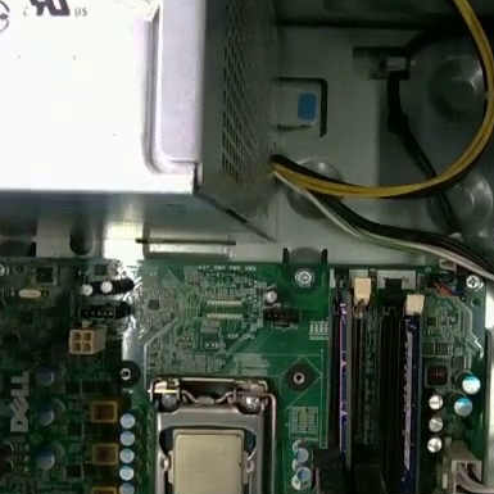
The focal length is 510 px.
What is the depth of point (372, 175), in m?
0.228
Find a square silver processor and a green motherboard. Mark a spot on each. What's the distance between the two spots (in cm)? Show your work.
Square silver processor: at (205, 476), depth ≈ 21.3 cm
Green motherboard: at (103, 400), depth ≈ 21.2 cm
Difference in the image plane ≈ 5.3 cm
Depth difference = 21.3 − 21.2 = 0.1 cm
Straight-line distance = √(difference in the image plane² + depth difference²) = √(5.3² + 0.1²) = 5.3 cm
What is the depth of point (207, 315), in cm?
21.9
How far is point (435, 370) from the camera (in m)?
0.212
